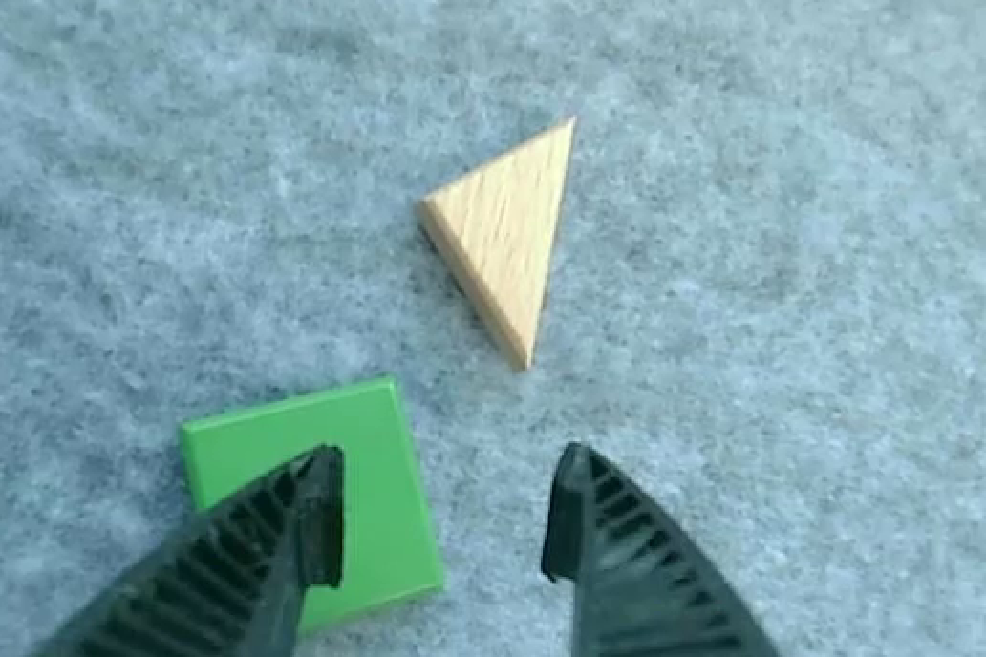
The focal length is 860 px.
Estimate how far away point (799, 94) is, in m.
0.181
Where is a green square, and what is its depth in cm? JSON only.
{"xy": [394, 566], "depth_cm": 13.6}
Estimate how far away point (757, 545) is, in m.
0.158
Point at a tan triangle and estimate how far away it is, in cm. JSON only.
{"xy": [492, 222], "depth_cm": 14.9}
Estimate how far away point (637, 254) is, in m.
0.165
